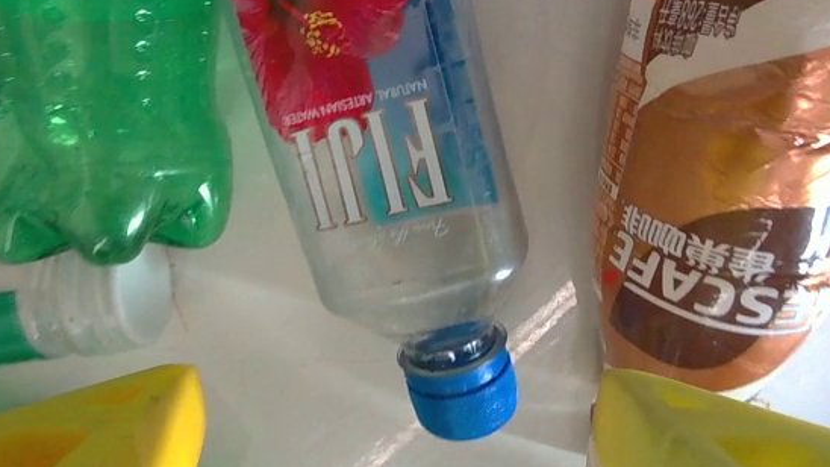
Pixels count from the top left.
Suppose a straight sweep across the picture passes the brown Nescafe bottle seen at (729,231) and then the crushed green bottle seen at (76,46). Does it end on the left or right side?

left

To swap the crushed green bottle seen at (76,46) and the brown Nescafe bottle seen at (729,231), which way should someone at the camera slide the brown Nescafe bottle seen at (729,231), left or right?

left

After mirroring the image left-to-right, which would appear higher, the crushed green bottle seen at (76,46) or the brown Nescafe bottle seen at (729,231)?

the crushed green bottle

